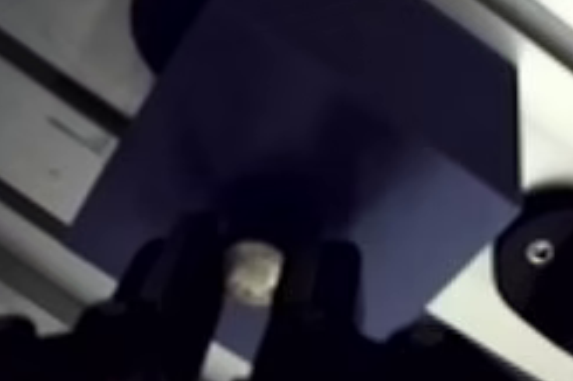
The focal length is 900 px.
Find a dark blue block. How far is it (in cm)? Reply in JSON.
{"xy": [321, 127], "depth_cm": 17.5}
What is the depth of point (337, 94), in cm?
17.2
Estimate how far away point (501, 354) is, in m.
0.29
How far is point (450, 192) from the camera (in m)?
0.18
